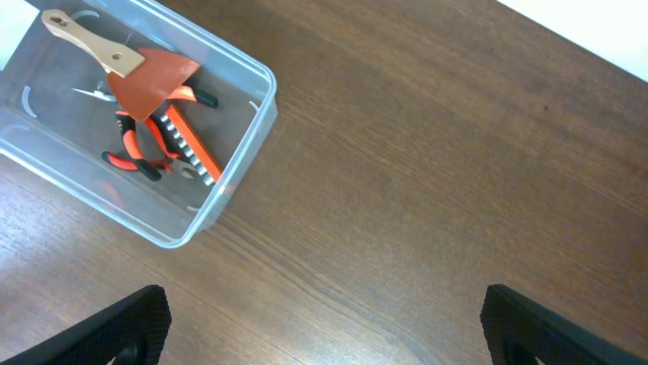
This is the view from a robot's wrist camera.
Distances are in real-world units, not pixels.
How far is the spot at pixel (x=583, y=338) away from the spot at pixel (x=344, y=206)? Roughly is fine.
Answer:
The segment joining the spot at pixel (x=583, y=338) and the spot at pixel (x=344, y=206) has a length of 33 cm.
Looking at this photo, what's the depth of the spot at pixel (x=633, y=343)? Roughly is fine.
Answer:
The spot at pixel (x=633, y=343) appears at a camera distance of 38 cm.
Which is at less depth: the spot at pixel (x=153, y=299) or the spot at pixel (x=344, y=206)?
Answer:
Weighing the spot at pixel (x=153, y=299) against the spot at pixel (x=344, y=206) for camera distance, the nearer is the spot at pixel (x=153, y=299).
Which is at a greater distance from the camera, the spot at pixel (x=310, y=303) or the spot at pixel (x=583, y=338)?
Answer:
Of the spot at pixel (x=310, y=303) and the spot at pixel (x=583, y=338), the camera is farther from the spot at pixel (x=310, y=303).
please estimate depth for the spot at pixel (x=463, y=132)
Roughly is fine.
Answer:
Measured from the camera, the spot at pixel (x=463, y=132) is 39 cm away.
